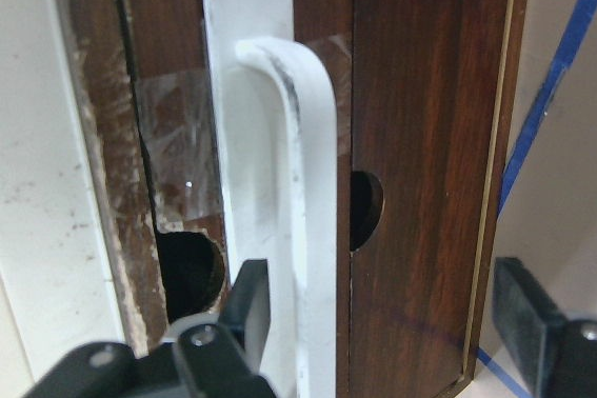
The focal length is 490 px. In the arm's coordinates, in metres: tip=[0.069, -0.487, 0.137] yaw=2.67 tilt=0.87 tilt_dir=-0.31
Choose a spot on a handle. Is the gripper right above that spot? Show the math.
Handle: pixel (275, 108)
Spot straight below the gripper: (584, 171)
Error right in the picture: about -0.024 m
Error up in the picture: about 0.054 m
Picture right, in the arm's axes = (cos(yaw), sin(yaw)) = (cos(2.67), sin(2.67)) = (-0.891, 0.454)
Picture up, in the arm's axes = (-sin(yaw), cos(yaw)) = (-0.454, -0.891)
Move = error right * picture right + error up * picture up = -0.024 * (-0.891, 0.454) + 0.054 * (-0.454, -0.891) = (-0.003, -0.059) m
New position = tip + move = (0.069, -0.487) + (-0.003, -0.059) = (0.066, -0.546) m
Length of the move = sqrt((-0.003)^2 + (-0.059)^2) = 0.059 m
Lined up (within 0.02 m)? 0.059 >= 0.02, so no
